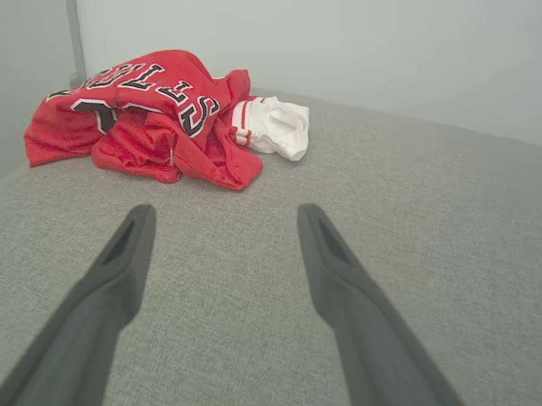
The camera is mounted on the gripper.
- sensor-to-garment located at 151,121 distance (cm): 28.5
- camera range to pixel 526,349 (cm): 22.2
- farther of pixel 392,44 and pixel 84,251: pixel 392,44
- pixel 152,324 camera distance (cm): 21.1
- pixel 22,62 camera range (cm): 67.7
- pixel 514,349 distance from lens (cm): 22.1
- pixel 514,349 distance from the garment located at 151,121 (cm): 29.2
